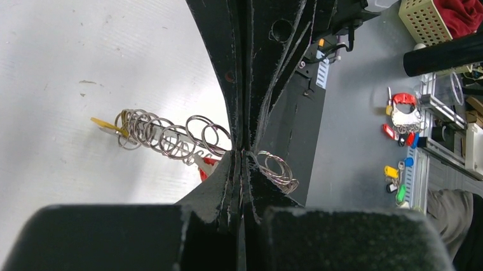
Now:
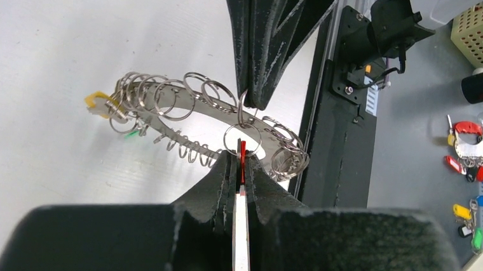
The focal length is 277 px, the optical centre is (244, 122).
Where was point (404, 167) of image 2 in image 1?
[346, 135]
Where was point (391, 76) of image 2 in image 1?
[342, 51]
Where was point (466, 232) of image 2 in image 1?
[392, 189]
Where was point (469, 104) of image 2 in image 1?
[408, 77]
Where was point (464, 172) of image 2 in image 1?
[396, 138]
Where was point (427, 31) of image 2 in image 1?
[373, 14]
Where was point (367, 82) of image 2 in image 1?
[319, 56]
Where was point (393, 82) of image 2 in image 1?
[343, 56]
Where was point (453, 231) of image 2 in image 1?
[382, 188]
